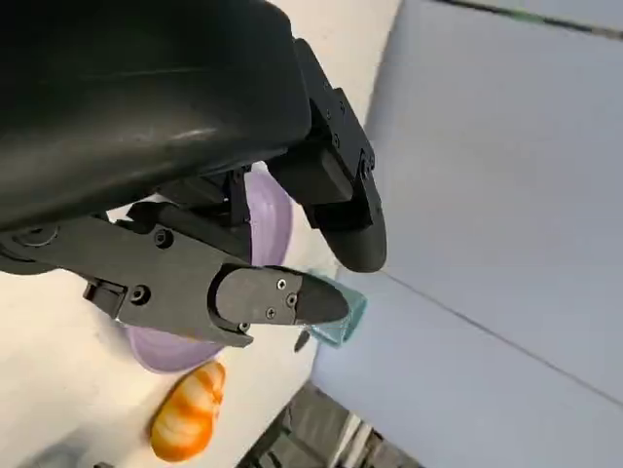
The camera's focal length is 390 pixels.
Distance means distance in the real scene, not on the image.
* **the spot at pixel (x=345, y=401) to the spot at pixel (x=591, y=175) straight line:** 61 cm.
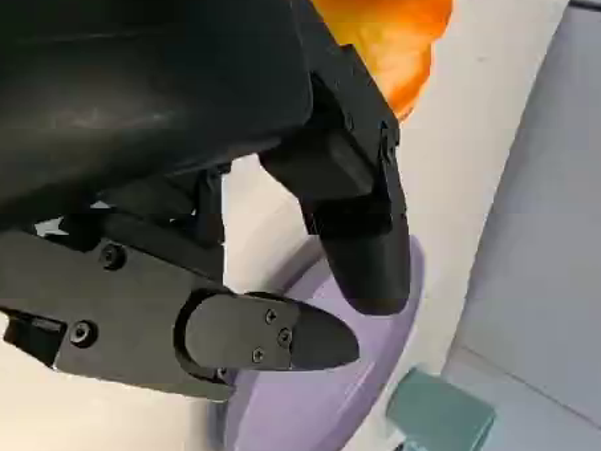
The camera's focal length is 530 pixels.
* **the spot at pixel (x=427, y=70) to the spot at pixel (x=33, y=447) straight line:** 22 cm.
